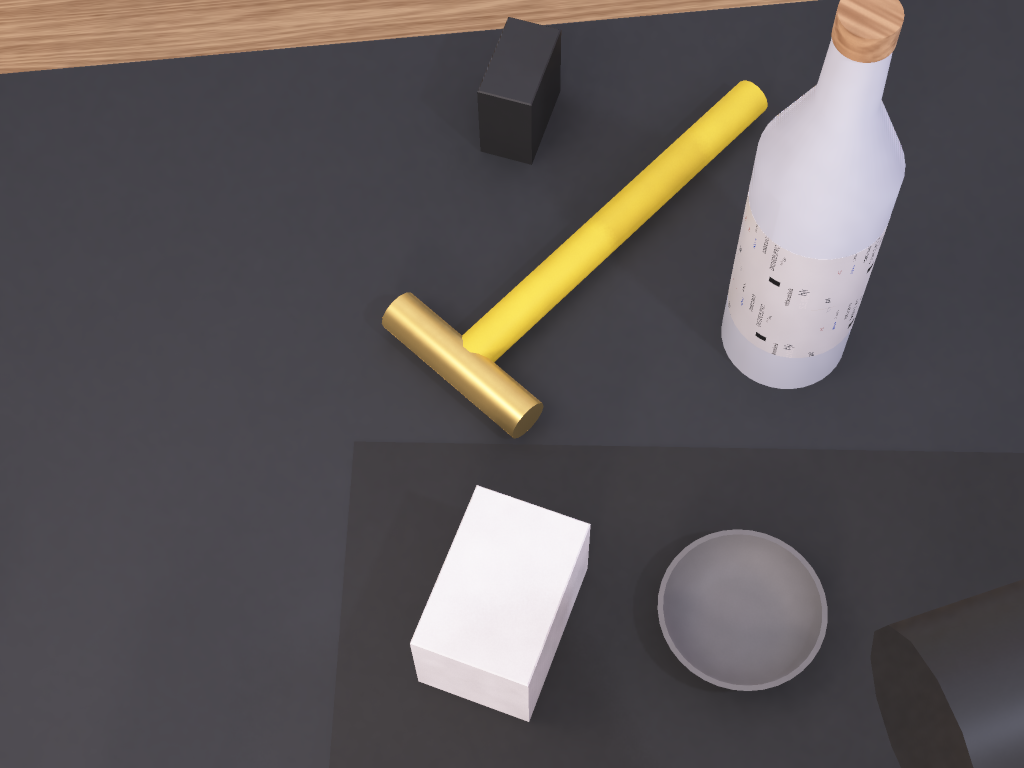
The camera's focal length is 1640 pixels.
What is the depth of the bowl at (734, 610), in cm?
90.2
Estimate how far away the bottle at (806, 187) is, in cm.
83.1
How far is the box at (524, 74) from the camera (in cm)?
105.3
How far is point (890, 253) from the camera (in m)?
1.03
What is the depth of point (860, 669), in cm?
91.1
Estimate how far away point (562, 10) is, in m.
1.92
